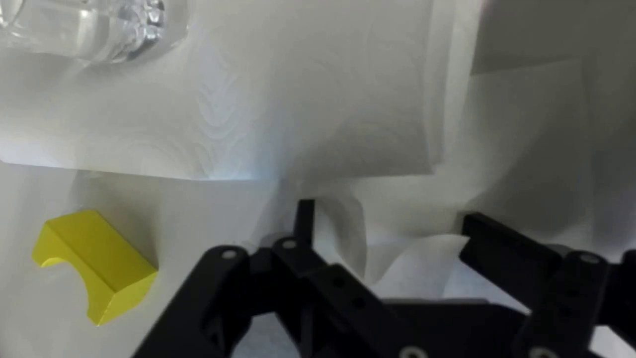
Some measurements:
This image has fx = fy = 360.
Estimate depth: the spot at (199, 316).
0.088 m.
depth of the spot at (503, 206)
0.151 m.
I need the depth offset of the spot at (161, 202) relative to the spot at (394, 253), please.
0.049 m.
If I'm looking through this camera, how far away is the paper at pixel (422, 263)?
0.161 m.
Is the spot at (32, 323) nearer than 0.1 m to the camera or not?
No.
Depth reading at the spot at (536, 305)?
0.087 m.
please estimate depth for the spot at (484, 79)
0.147 m.
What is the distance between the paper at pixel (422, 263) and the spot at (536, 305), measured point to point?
0.075 m.
